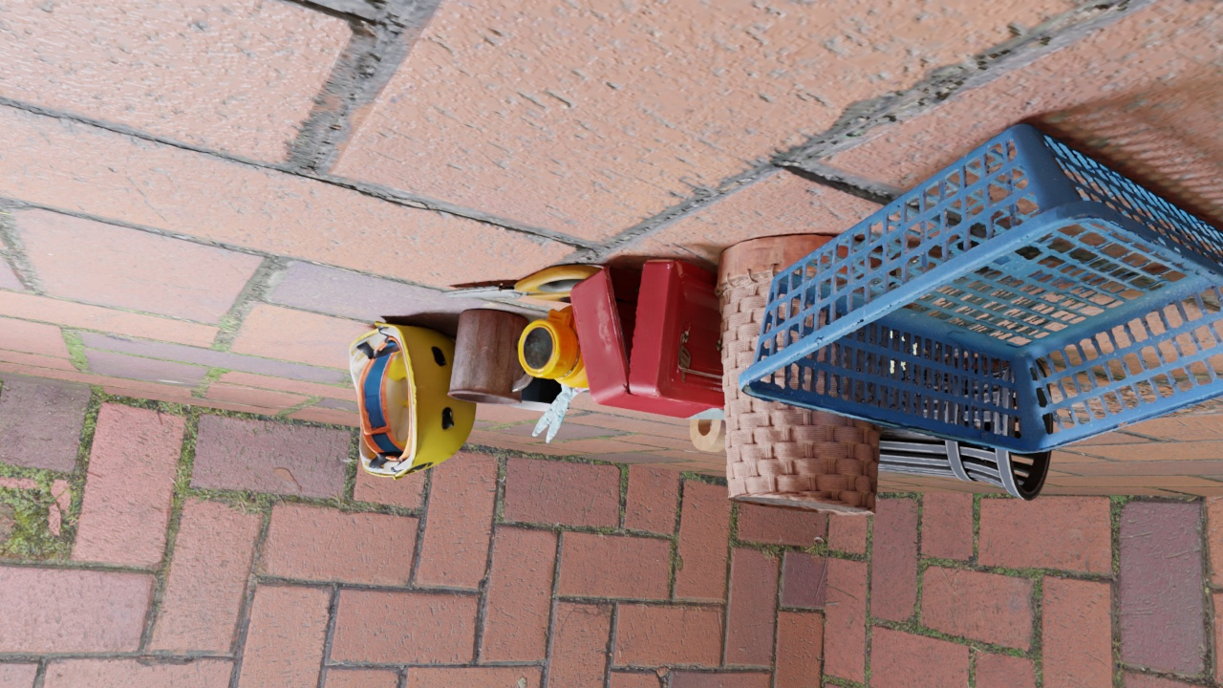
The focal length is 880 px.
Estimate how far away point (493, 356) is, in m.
1.02
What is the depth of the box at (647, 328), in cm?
82.9
